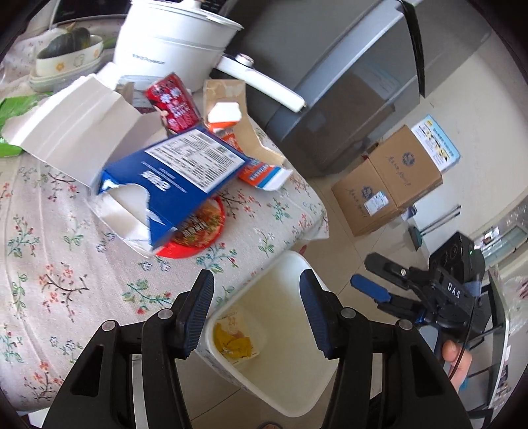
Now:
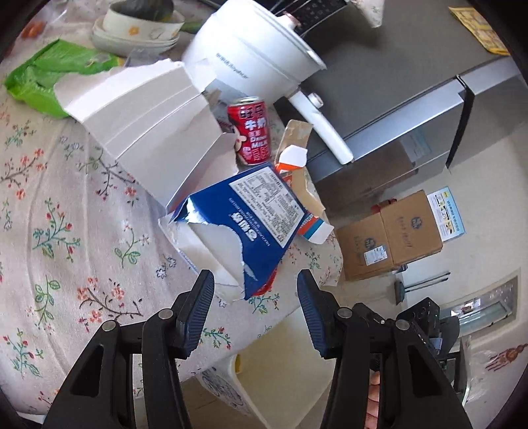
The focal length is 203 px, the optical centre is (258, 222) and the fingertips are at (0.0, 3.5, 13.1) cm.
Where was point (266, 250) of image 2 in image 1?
[183, 197]
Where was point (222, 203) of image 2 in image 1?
[133, 166]
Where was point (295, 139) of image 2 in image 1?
[223, 97]
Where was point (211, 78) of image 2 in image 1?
[119, 76]
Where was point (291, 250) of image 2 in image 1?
[247, 204]
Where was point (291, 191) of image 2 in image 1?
[227, 145]
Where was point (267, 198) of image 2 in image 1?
[189, 154]
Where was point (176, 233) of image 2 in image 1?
[101, 205]
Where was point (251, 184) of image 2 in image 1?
[171, 146]
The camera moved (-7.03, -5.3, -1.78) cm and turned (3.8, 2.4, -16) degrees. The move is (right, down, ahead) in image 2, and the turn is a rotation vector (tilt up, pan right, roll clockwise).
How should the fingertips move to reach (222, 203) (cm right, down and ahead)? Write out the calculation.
In image 1: (133, 166)
Lens distortion: too large to triangulate
Depth by eye ≈ 16.9 cm
Right of the camera = (x - centre x) · depth / focal length = (222 - 258) · 16.9 / 203 = -3.0 cm
Down from the camera = (y - centre y) · depth / focal length = (203 - 222) · 16.9 / 203 = -1.6 cm
Offset = (right, down, depth) - fingertips = (-3.0, -1.6, 16.9) - (0.0, 3.5, 13.1) = (-3.0, -5.1, 3.8) cm
Would the fingertips close on that exact spot? no
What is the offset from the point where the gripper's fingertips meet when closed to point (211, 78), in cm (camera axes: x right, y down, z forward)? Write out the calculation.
In image 1: (119, 76)
Lens distortion: too large to triangulate
Depth by eye ≈ 17.6 cm
Right of the camera ≈ -5.1 cm
Down from the camera ≈ -15.7 cm
Offset = (right, down, depth) - fingertips = (-5.1, -15.7, 17.6) - (0.0, 3.5, 13.1) = (-5.1, -19.2, 4.5) cm
Would the fingertips close on that exact spot? no
